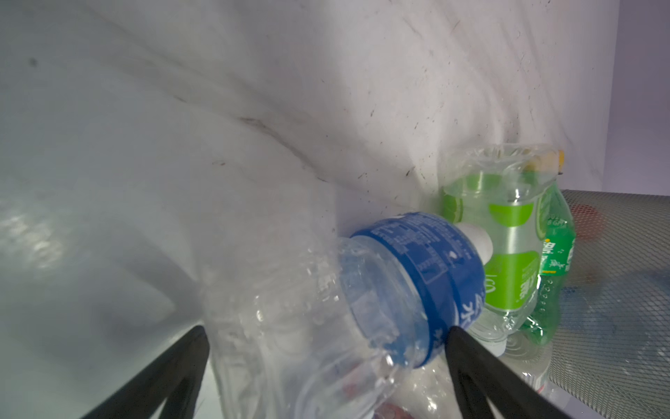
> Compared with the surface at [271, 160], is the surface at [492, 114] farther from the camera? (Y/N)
Y
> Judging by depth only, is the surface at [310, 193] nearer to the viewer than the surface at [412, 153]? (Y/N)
Y
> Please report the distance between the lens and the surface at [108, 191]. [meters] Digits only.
0.080
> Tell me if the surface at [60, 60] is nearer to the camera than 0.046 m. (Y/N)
N
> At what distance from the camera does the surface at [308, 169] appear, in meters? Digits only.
0.117
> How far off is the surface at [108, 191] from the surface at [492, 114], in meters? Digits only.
0.252
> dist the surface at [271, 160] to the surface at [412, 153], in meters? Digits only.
0.095
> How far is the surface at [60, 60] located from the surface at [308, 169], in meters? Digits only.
0.087
